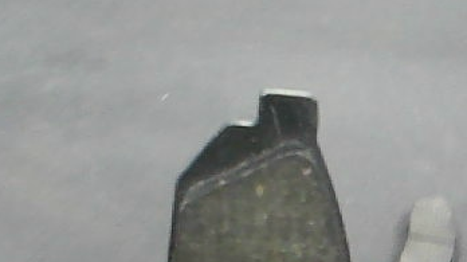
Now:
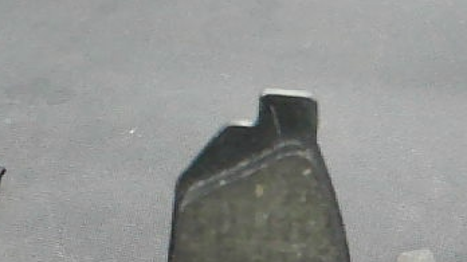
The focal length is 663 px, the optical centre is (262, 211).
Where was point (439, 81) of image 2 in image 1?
[451, 53]
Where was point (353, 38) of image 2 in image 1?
[369, 14]
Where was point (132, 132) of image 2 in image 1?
[164, 97]
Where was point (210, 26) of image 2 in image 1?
[233, 3]
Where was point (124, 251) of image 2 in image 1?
[162, 200]
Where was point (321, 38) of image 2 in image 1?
[339, 14]
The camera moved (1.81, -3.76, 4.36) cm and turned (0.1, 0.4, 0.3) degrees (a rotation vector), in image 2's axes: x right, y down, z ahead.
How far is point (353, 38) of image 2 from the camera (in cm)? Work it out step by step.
In image 1: (369, 14)
Lens distortion: small
Without the rotation = (369, 14) rotated by (-0.1, -0.4, -0.3) degrees = (363, 15)
Shift in y = 15 − 38 = -23 px
Pixels from centre = 15 − 211 = -196 px
Depth = (focal length × move down − pixels from centre × move ahead) ÷ shift = (663 × (-3.76) − (-196) × 4.36) ÷ (-23) = (-2492.88 − (-854.56)) ÷ (-23) = -1638.32 ÷ (-23) = 71.2 cm
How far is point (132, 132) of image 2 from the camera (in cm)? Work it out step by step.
In image 1: (164, 97)
Lens distortion: small
Without the rotation = (164, 97) rotated by (-0.1, -0.4, -0.3) degrees = (159, 99)
Shift in y = 99 − 132 = -33 px
Pixels from centre = 99 − 211 = -112 px
Depth = (focal length × move down − pixels from centre × move ahead) ÷ shift = (663 × (-3.76) − (-112) × 4.36) ÷ (-33) = (-2492.88 − (-488.32)) ÷ (-33) = -2004.56 ÷ (-33) = 60.7 cm
